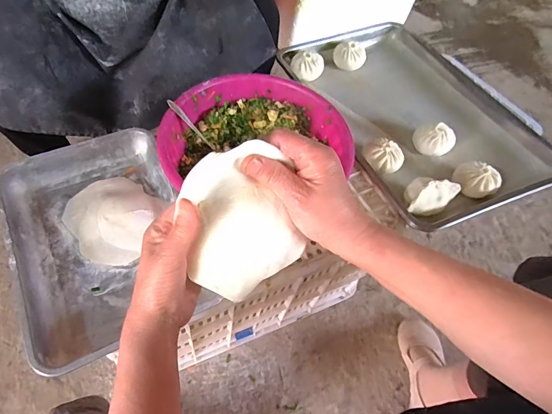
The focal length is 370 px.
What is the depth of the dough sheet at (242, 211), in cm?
32.4
